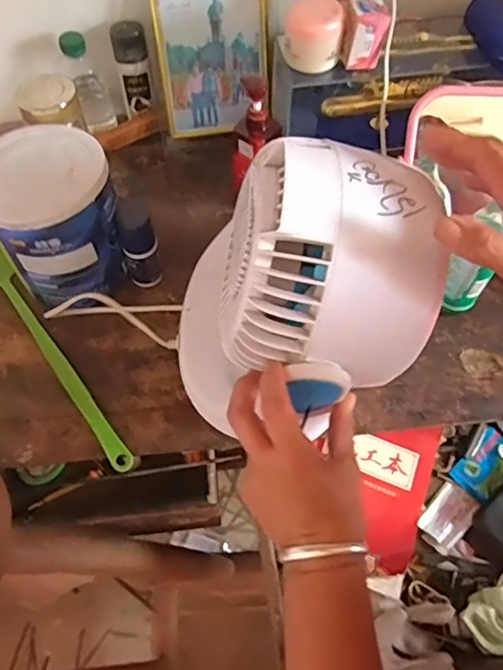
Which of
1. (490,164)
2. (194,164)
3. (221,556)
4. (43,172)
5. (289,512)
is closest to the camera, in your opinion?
(490,164)

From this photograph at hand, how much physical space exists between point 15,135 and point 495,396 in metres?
0.585

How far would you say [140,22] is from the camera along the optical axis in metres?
0.673

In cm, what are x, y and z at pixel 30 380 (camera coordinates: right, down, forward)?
(-24.8, 5.0, 61.5)

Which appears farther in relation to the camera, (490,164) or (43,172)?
(43,172)

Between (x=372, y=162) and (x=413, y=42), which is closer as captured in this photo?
(x=372, y=162)

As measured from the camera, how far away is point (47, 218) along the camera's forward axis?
50.2 centimetres

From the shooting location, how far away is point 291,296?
0.374 meters

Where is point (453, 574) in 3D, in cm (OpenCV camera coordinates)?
(22.5, 26.6, 64.0)

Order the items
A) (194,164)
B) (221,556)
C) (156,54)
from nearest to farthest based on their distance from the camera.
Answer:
(156,54)
(194,164)
(221,556)

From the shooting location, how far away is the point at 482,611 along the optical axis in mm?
617

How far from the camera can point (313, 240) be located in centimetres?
36.5

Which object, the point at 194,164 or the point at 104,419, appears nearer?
the point at 104,419

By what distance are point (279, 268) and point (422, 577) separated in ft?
1.460

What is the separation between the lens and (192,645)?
84.1 cm

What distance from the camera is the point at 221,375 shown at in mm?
507

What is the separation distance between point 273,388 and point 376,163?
0.593ft

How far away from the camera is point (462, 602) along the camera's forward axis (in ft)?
2.044

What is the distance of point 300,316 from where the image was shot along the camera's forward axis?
1.246 feet

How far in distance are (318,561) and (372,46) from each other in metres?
0.511

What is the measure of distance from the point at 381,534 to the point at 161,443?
260 millimetres

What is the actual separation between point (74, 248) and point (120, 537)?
0.312 meters

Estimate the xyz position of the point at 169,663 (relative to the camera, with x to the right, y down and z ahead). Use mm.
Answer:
(-118, 465, 818)
